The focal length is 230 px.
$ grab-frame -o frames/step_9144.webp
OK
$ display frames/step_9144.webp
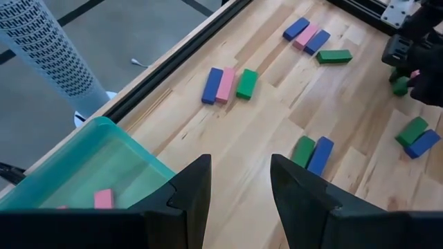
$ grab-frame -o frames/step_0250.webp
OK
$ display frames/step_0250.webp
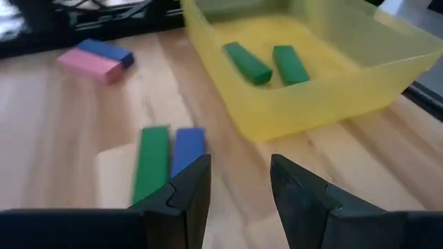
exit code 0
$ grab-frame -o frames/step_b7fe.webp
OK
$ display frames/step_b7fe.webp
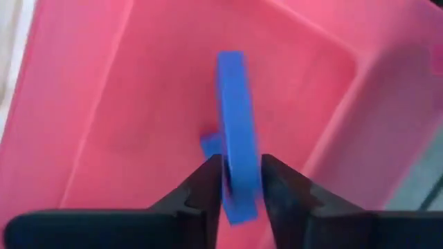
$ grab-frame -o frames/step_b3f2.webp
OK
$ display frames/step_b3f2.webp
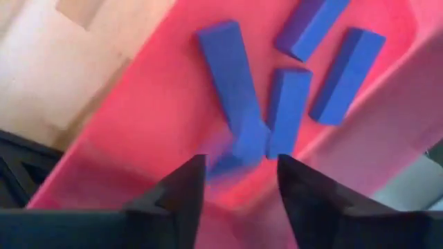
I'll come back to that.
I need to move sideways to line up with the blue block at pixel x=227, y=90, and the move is 0.7 cm left.
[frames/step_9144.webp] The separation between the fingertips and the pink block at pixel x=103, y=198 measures 30.4 cm.
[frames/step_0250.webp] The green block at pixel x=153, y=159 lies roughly 9.0 cm from the fingertips.
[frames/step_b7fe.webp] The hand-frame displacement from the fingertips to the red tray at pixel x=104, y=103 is 9.4 cm left, 1.6 cm up and 5.7 cm forward.
